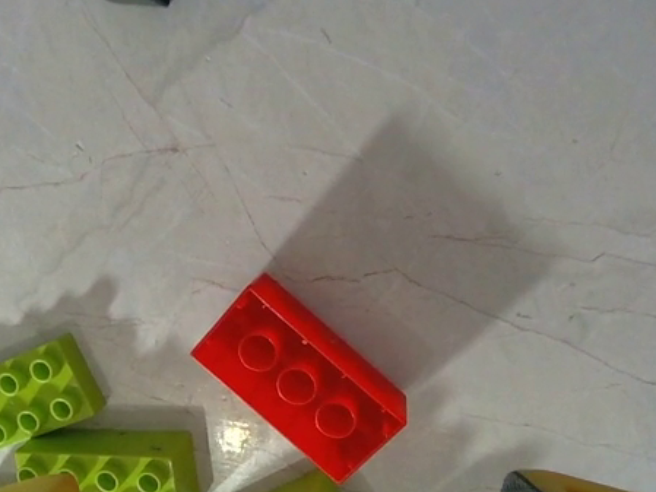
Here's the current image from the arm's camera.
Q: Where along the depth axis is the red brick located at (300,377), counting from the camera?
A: 178 millimeters
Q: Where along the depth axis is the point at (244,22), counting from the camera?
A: 181 millimeters
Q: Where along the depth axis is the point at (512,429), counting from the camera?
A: 193 millimeters
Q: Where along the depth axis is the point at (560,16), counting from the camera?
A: 170 millimeters
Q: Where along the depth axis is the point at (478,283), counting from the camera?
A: 186 millimeters
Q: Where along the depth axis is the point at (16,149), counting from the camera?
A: 198 millimeters
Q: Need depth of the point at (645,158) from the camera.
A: 174 millimeters
